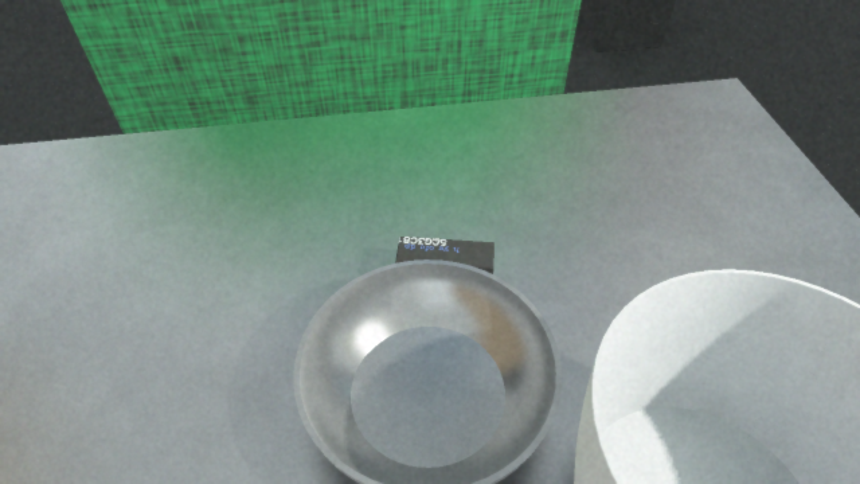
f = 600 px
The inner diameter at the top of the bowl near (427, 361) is 11.0 centimetres.
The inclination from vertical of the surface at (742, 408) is 10 deg.
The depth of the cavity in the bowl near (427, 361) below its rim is 2.7 centimetres.
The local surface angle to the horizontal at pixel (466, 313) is 43 deg.
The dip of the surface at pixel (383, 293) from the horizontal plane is 57 deg.
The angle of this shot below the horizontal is 48 deg.
